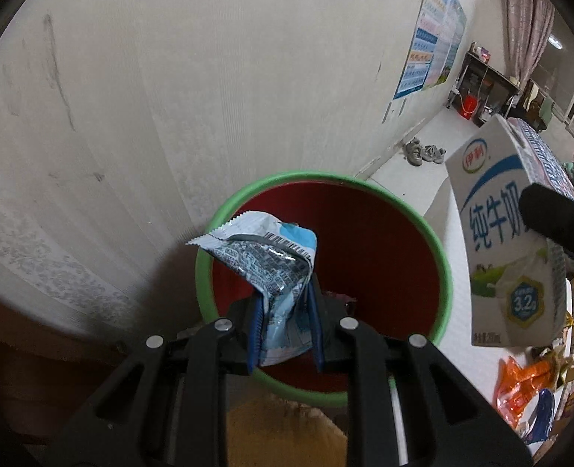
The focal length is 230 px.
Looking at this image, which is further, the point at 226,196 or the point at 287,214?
the point at 226,196

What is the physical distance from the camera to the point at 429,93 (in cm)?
92.2

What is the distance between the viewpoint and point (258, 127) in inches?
12.17

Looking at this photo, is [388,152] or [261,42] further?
[388,152]

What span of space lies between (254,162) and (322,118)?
0.572 ft

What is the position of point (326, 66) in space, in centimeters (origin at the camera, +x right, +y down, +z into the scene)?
(6.8, -28.0, 30.7)

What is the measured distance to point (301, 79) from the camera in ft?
0.96

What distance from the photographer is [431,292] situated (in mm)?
195

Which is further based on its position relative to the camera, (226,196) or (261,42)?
(226,196)

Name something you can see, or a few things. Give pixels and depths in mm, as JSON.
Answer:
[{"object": "crumpled blue-and-white foil wrapper", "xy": [266, 258], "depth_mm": 110}, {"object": "green-rimmed red plastic bin", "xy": [430, 247], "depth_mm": 210}]

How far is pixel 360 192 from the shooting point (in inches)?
10.28

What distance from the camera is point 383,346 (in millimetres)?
66

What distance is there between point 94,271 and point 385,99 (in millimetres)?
812

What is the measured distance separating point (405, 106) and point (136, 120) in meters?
0.96

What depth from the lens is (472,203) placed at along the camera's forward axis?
0.09m

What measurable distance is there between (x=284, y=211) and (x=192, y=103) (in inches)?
6.68

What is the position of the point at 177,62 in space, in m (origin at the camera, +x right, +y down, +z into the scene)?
(-0.107, -0.164, 0.156)

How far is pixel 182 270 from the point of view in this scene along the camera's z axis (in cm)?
40.0
